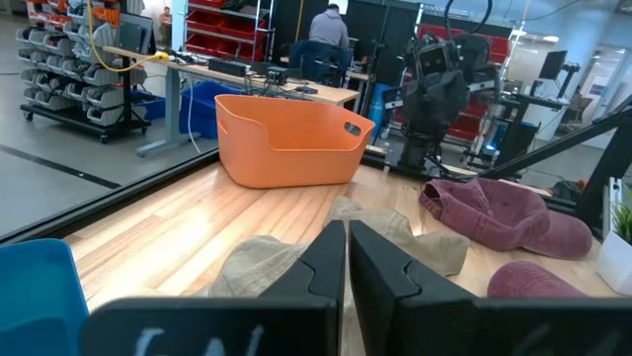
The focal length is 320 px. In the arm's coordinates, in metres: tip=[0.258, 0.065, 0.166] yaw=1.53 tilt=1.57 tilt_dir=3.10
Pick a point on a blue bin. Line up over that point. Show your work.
Blue bin: at (42, 302)
Spot straight below the gripper: below the picture
Offset right in the picture ≈ -0.199 m
Offset up in the picture ≈ 0.102 m
Picture right, in the arm's axes = (cos(yaw), sin(yaw)) = (cos(1.53), sin(1.53)) = (0.041, 0.999)
Picture up, in the arm's axes = (-sin(yaw), cos(yaw)) = (-0.999, 0.041)
Move = offset right · picture right + offset up · picture up = -0.199 · (0.041, 0.999) + 0.102 · (-0.999, 0.041) = (-0.110, -0.195) m
Target = tip + move = (0.258, 0.065) + (-0.110, -0.195) = (0.148, -0.130) m
Distance to move = √((-0.110)² + (-0.195)²) = 0.224 m
Already lined up (within 0.02 m)? 0.224 ≥ 0.02, so no
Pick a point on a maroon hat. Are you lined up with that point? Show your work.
Maroon hat: at (520, 281)
Spot straight below the gripper: below the picture
Offset right in the picture ≈ 0.245 m
Offset up in the picture ≈ 0.202 m
Picture right, in the arm's axes = (cos(yaw), sin(yaw)) = (cos(1.53), sin(1.53)) = (0.041, 0.999)
Picture up, in the arm's axes = (-sin(yaw), cos(yaw)) = (-0.999, 0.041)
Move = offset right · picture right + offset up · picture up = 0.245 · (0.041, 0.999) + 0.202 · (-0.999, 0.041) = (-0.192, 0.253) m
Target = tip + move = (0.258, 0.065) + (-0.192, 0.253) = (0.066, 0.318) m
Distance to move = √((-0.192)² + 0.253²) = 0.318 m
Lined up (within 0.02 m)? 0.318 ≥ 0.02, so no
